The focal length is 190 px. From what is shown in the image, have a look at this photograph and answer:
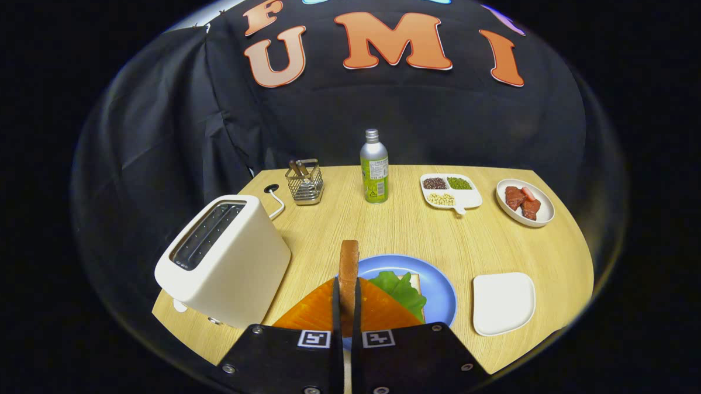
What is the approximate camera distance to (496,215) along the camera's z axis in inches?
14.97

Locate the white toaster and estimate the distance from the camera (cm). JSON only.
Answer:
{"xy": [225, 259], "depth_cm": 17.6}

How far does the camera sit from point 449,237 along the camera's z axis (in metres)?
0.35

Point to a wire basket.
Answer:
[305,182]

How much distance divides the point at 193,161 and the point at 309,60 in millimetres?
681

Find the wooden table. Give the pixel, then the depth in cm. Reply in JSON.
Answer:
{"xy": [401, 230], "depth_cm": 39.2}

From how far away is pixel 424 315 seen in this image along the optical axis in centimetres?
21.2

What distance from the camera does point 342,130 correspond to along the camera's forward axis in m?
0.70

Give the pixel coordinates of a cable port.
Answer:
(271,188)

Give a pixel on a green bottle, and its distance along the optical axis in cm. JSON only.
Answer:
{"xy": [373, 168], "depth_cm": 41.9}

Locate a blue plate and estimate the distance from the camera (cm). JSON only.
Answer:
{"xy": [439, 288], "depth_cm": 24.5}

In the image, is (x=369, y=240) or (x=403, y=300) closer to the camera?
(x=403, y=300)

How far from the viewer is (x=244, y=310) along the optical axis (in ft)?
0.61

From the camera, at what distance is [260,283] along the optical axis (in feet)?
0.76

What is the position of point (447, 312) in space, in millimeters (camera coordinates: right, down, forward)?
(144, 192, 204)

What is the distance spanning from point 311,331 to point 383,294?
6.3 centimetres

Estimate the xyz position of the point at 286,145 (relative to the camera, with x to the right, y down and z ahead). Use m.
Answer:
(-0.292, -0.272, 0.821)

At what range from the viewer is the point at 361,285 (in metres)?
0.12

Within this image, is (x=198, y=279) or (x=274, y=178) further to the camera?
(x=274, y=178)

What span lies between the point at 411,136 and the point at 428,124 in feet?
0.28

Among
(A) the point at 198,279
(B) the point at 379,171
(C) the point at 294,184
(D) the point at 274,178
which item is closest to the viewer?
(A) the point at 198,279

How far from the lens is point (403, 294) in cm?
23.3

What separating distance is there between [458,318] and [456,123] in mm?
665
